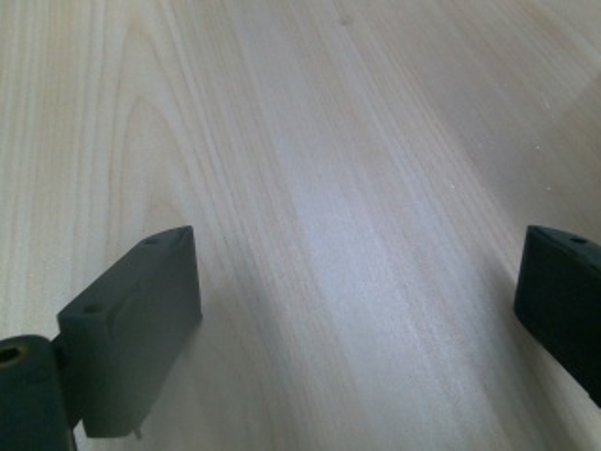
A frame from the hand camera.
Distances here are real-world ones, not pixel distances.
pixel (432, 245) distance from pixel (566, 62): 9.3 cm
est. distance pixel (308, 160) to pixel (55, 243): 7.5 cm
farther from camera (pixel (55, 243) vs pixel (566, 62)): pixel (566, 62)
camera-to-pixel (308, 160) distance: 12.5 cm
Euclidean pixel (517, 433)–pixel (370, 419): 3.2 cm
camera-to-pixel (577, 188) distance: 11.6 cm
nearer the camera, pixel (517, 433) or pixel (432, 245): pixel (517, 433)
